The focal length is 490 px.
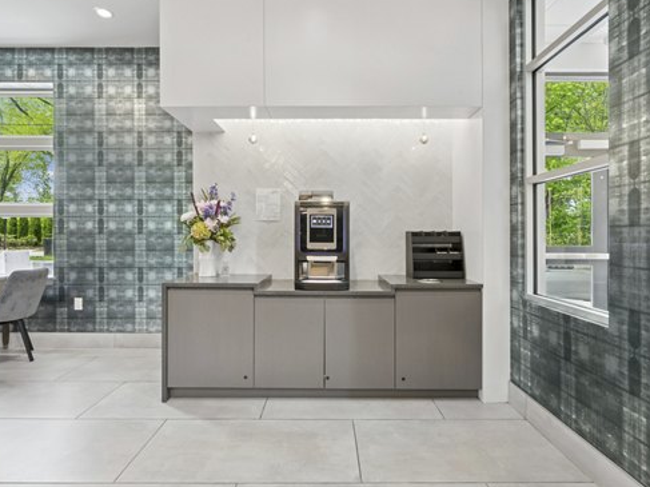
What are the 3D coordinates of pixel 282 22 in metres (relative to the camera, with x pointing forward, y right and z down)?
(3.33, -0.29, -1.50)

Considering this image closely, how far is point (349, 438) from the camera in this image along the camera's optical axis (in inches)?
108

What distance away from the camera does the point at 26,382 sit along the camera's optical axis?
3.82 meters

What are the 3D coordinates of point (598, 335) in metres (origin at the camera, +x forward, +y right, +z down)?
(2.24, 1.24, 0.42)

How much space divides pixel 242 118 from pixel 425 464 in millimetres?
2654

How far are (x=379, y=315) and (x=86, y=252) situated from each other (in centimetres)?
320

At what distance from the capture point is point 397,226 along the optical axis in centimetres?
404

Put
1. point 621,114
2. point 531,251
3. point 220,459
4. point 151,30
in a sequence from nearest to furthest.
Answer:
point 621,114 < point 220,459 < point 531,251 < point 151,30

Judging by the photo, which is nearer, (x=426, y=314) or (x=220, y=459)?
(x=220, y=459)

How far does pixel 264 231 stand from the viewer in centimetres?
408

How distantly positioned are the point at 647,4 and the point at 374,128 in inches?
90.7

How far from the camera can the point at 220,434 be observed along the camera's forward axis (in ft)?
9.17

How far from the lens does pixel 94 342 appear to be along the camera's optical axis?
4.92m

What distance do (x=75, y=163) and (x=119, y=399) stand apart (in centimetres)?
263

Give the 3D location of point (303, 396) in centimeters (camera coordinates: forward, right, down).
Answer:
(341, -15, 107)

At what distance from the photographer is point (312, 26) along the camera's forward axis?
3326 millimetres

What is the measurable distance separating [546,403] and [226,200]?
8.99ft

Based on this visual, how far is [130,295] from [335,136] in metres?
2.62

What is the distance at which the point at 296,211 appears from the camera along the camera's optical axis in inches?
139

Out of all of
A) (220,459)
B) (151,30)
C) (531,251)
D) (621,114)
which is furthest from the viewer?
(151,30)

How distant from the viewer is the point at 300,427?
2.89m

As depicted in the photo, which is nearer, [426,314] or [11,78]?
[426,314]

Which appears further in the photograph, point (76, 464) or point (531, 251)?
point (531, 251)
